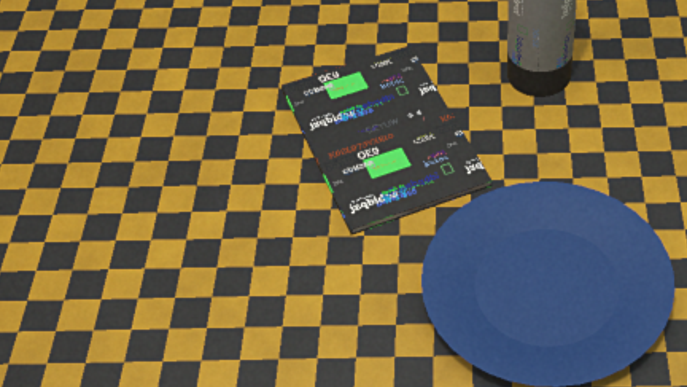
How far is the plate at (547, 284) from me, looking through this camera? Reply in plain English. Maybe 1075 millimetres.
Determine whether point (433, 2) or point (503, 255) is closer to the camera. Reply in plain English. Closer: point (503, 255)
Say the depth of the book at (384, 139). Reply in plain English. Its depth is about 1223 millimetres.
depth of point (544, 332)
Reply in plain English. I'd estimate 1039 millimetres.
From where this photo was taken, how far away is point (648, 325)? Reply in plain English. 1016 millimetres from the camera.
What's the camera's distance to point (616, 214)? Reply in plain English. I'd estimate 1109 millimetres.
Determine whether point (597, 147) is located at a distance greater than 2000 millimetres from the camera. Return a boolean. false
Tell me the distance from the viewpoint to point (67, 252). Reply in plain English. I'd say 1177 millimetres.
